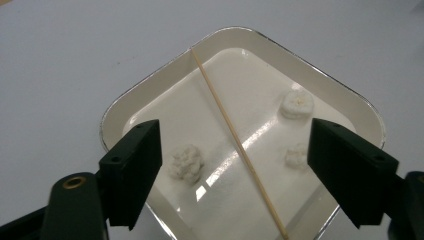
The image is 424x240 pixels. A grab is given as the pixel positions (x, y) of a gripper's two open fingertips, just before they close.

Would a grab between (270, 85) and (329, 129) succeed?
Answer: Yes

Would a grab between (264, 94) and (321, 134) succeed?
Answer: Yes

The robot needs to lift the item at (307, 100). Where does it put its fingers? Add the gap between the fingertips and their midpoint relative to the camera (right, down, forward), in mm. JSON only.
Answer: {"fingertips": [[268, 96], [323, 122]], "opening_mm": 44, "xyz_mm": [63, -8, 164]}

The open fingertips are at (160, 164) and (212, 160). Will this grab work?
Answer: Yes

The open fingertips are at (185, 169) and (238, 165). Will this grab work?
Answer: No

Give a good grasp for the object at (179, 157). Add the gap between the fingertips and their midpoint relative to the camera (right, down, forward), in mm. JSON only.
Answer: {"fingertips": [[144, 170], [227, 155]], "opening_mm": 57, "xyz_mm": [-17, 29, 146]}

